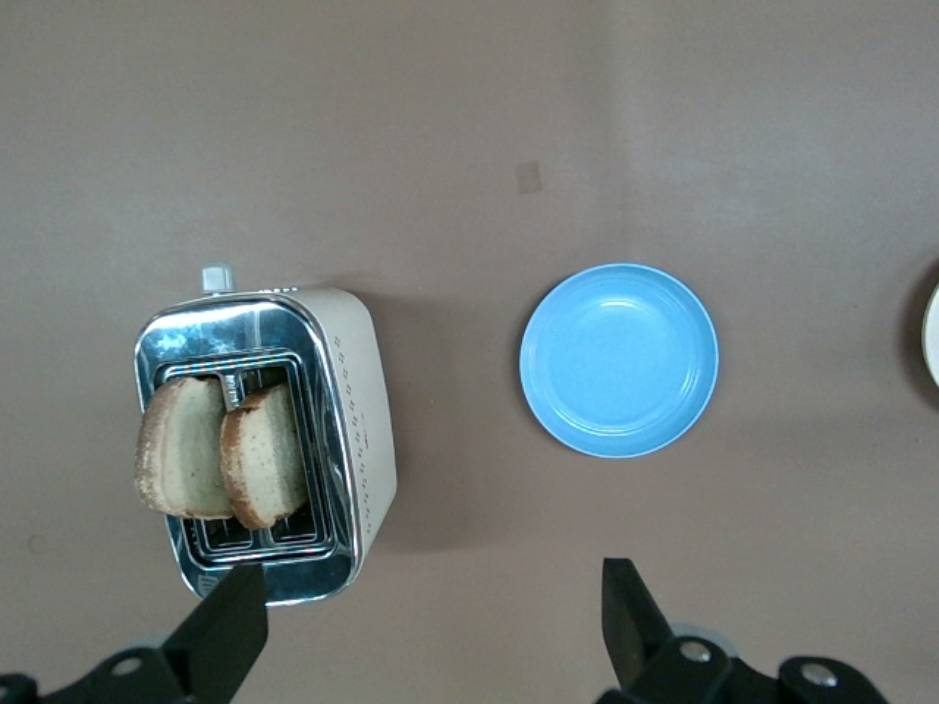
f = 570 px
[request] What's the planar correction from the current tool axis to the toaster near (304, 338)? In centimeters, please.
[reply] Left: 11.5cm and up: 5.5cm
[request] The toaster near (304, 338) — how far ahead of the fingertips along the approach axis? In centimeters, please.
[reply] 26.0cm
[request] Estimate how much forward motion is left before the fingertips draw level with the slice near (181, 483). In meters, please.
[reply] 0.229m
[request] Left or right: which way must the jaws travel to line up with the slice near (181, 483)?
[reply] Left
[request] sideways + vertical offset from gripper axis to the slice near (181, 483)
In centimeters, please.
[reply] Left: 19.6cm and down: 4.6cm
